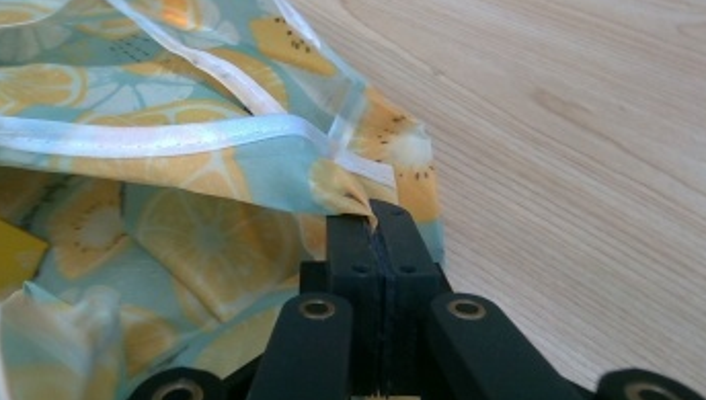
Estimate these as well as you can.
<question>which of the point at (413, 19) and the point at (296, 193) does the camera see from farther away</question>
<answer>point at (413, 19)</answer>
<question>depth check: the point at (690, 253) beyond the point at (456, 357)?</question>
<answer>Yes.</answer>
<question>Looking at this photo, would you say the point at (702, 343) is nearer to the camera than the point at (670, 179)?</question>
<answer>Yes.</answer>
